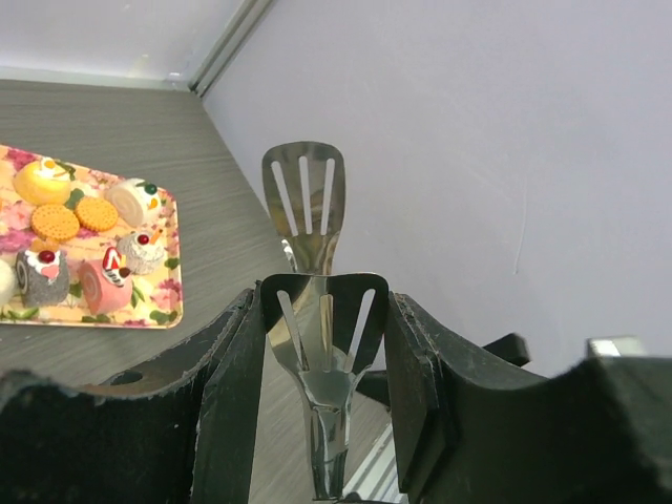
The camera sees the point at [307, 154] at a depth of 14.9 cm.
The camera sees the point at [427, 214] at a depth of 64.4 cm.
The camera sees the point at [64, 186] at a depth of 48.0 cm.
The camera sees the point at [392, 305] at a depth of 12.9 cm.
